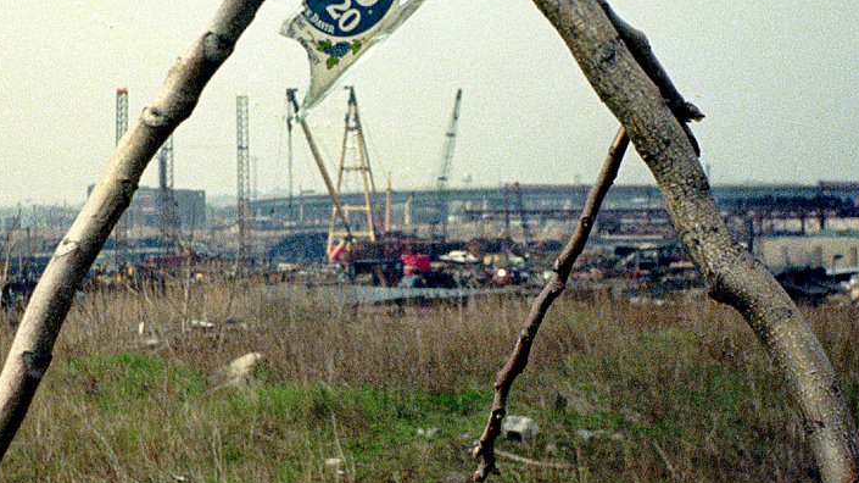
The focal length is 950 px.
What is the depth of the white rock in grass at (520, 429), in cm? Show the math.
Edge pixels: (502, 428), (537, 428)
True size ≈ 18.5 cm
Apparent size = 537 - 502 = 35 px
Distance from the camera = focal length · true size / apparent size = 950 · 18.5 / 35 = 502.1 cm
